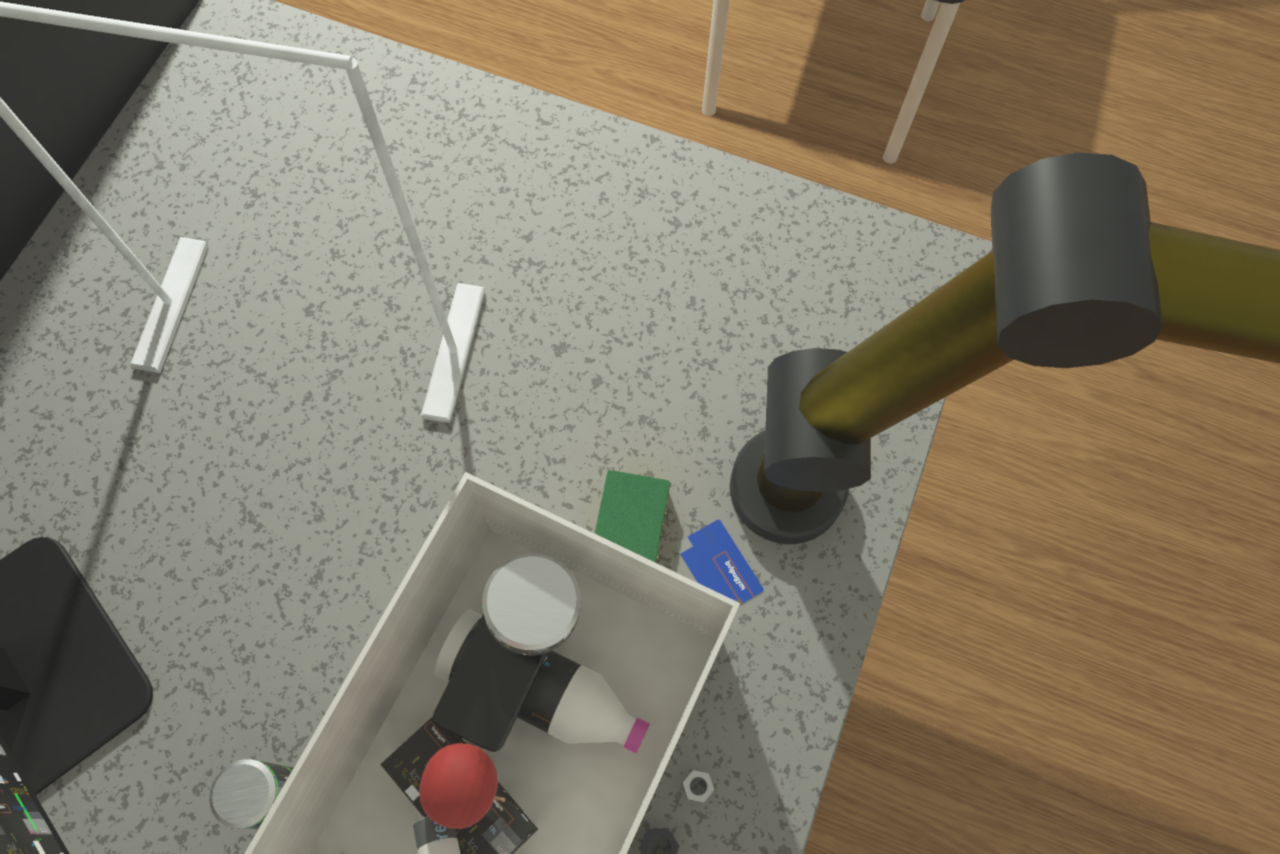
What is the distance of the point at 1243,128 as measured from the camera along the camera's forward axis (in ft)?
6.99

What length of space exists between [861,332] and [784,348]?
8.8 centimetres

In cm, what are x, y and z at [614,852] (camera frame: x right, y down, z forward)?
(-2.3, 38.7, 94.4)

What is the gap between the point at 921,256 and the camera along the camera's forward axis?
1177 millimetres

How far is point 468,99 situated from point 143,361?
0.48 m

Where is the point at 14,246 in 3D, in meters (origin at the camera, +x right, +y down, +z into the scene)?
(-0.694, -0.200, 1.152)

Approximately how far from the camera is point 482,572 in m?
1.04

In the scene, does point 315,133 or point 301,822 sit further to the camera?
point 315,133

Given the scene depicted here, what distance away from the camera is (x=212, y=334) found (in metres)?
1.13

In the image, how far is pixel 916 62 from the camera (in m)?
2.18

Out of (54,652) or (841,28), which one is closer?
(54,652)

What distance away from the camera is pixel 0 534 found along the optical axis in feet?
3.44

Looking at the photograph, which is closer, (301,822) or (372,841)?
(301,822)

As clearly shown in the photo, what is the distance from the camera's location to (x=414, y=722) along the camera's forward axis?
3.225 ft

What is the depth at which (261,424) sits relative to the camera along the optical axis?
1093 millimetres

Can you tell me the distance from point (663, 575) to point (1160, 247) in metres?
0.46

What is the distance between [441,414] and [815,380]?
427 mm
